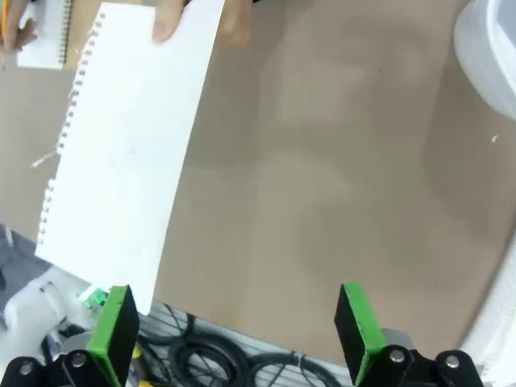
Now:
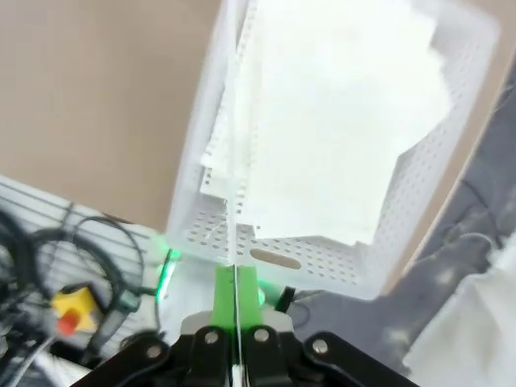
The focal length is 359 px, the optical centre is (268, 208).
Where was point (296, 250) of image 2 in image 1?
out of view
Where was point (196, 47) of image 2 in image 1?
[472, 267]
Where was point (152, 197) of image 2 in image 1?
hidden
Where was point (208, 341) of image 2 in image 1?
on the gripper
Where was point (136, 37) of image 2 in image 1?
[423, 257]
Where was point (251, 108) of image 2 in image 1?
[507, 310]
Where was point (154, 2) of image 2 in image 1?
[440, 230]
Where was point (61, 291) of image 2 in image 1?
out of view
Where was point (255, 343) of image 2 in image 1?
on the gripper
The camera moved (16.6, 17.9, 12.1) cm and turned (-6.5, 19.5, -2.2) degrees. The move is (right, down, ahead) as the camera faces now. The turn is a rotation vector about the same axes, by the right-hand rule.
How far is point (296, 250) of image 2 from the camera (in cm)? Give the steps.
Match in image 1: out of view, so can't triangulate
Depth ≈ 37.1 cm
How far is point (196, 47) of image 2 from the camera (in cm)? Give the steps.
Match in image 1: (472, 267)
Lens distortion: too large to triangulate
Depth ≈ 31.0 cm
